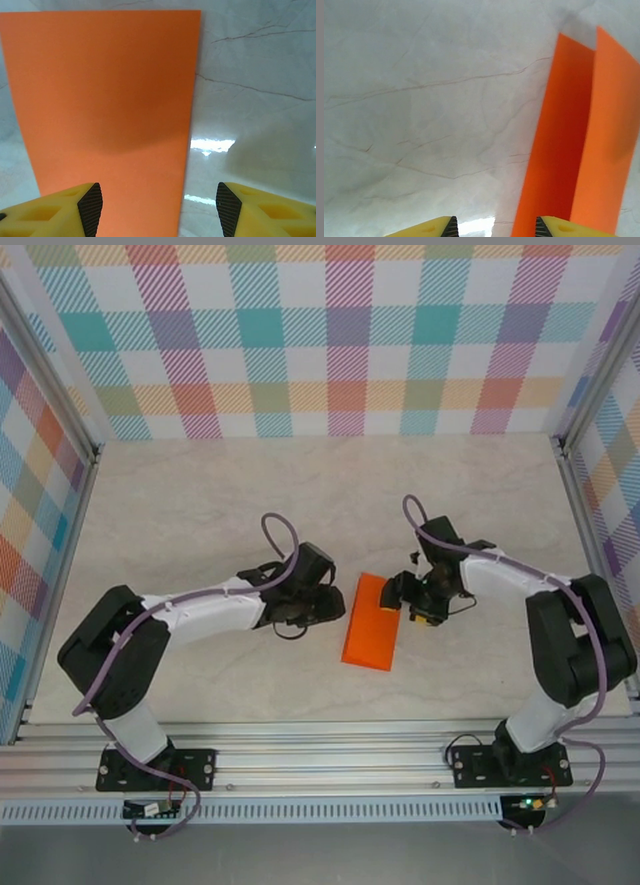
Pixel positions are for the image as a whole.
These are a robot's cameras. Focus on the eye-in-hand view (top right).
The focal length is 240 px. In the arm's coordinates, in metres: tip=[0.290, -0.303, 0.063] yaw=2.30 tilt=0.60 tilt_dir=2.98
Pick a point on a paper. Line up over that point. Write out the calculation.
Paper: at (576, 145)
Spot straight below the gripper: (459, 196)
Error right in the picture ~ 0.086 m
Error up in the picture ~ 0.024 m
Picture right, in the arm's axes = (cos(yaw), sin(yaw)) = (cos(2.30), sin(2.30)) = (-0.666, 0.746)
Picture up, in the arm's axes = (-sin(yaw), cos(yaw)) = (-0.746, -0.666)
Move = error right * picture right + error up * picture up = 0.086 * (-0.666, 0.746) + 0.024 * (-0.746, -0.666) = (-0.075, 0.048) m
Target = tip + move = (0.290, -0.303) + (-0.075, 0.048) = (0.215, -0.255) m
Length of the move = sqrt((-0.075)**2 + 0.048**2) = 0.089 m
Lined up already (within 0.02 m)? 0.089 >= 0.02, so no
